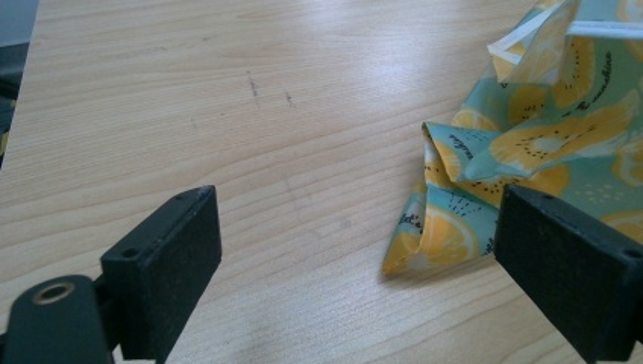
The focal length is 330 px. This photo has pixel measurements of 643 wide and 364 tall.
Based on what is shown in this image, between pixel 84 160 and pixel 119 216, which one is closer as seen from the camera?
pixel 119 216

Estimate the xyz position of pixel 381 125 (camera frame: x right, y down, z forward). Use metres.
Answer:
(0.038, -0.037, 0.211)

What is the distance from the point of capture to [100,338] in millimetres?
49

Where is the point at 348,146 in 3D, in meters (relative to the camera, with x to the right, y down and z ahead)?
(0.016, -0.022, 0.200)

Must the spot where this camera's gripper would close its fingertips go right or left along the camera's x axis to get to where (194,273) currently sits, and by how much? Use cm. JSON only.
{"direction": "left", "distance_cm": 4.1}

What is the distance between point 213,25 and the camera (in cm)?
28.0

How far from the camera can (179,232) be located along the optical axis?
0.242 ft

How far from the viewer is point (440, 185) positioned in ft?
0.511

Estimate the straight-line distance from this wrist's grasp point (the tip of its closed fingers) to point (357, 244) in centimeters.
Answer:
5.4

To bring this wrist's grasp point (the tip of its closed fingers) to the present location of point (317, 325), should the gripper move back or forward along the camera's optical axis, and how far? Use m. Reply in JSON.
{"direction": "forward", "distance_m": 0.026}

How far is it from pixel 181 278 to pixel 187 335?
78 millimetres

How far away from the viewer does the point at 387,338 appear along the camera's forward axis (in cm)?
13.6

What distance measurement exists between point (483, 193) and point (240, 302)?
12.1 cm

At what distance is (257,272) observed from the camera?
153 mm

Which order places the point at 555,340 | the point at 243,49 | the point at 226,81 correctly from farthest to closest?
the point at 243,49 → the point at 226,81 → the point at 555,340

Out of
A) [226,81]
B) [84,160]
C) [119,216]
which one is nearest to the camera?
[119,216]

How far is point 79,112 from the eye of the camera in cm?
21.4

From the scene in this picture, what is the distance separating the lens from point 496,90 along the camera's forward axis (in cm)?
19.0

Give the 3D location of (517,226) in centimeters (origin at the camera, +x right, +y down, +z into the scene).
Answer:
(5.2, 1.2, 8.6)

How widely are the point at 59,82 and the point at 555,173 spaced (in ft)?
1.018

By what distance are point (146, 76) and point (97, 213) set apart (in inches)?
4.52

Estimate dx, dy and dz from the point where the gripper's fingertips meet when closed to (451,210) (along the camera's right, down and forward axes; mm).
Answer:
(48, 5, 32)

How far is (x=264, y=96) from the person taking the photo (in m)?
0.225

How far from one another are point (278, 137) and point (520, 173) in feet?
0.431

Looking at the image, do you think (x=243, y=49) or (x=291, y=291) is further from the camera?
(x=243, y=49)

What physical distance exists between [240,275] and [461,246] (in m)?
0.099

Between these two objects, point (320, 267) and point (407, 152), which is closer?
point (320, 267)
